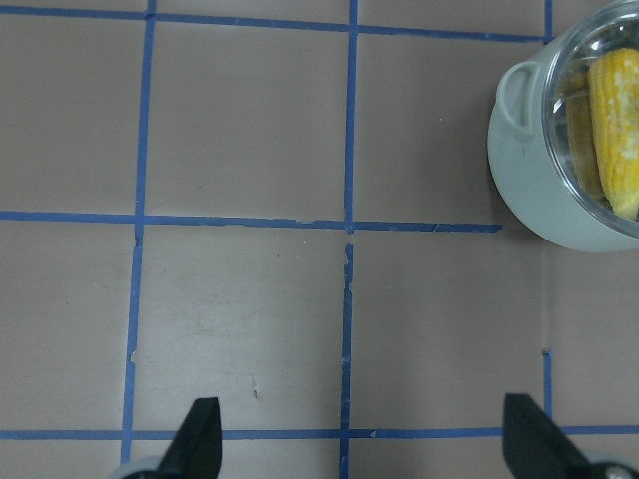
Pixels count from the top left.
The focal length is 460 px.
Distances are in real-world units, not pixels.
The distance from pixel column 542, row 126 to pixel column 133, row 404 is 50.7 cm.
Pixel column 542, row 126 sits 42.5 cm from the camera.
In this image, the depth of pixel column 244, row 171 is roughly 53.5 cm.
